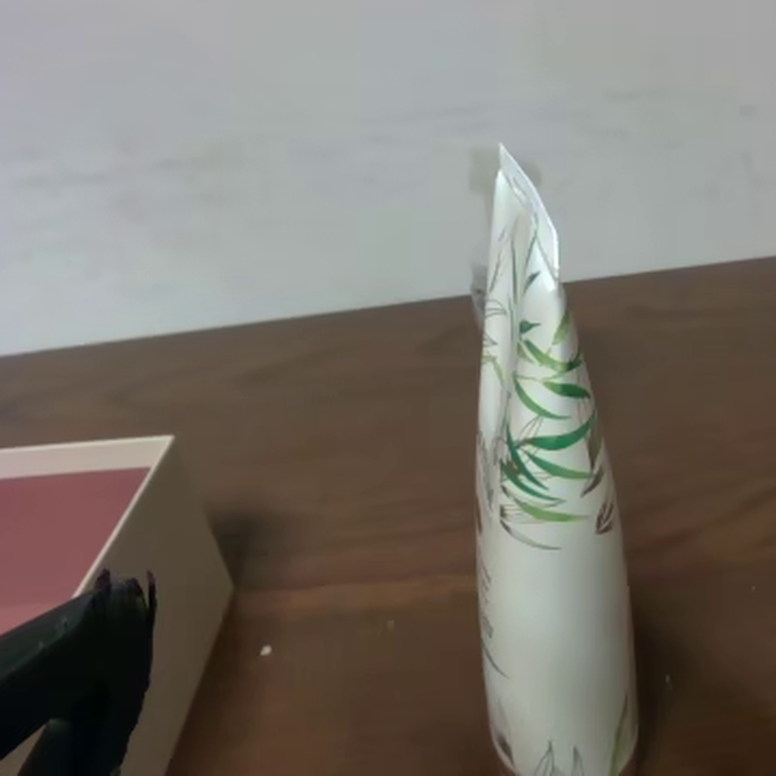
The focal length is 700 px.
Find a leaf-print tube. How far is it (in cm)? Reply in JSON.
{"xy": [552, 572], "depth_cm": 17.6}
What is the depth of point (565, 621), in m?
0.183
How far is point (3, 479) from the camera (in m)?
0.290
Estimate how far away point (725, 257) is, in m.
0.607
